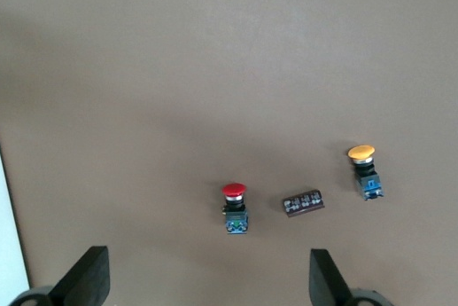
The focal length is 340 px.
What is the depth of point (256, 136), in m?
0.56
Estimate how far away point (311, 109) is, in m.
0.55
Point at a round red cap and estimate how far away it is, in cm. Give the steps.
Position in the image: (236, 189)
Endpoints: (221, 189), (244, 189)
Span in the image = 244 − 221 = 23 px
Actual span ≈ 3.7 cm
Distance from the camera = focal length × actual span / span in the image = 340 × 3.7 / 23 = 54.7 cm
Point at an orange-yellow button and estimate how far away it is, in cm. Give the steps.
Position in the image: (361, 153)
Endpoints: (348, 153), (373, 153)
Span in the image = 373 − 348 = 25 px
Actual span ≈ 3.6 cm
Distance from the camera = focal length × actual span / span in the image = 340 × 3.6 / 25 = 49.0 cm
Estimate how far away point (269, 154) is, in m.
0.57
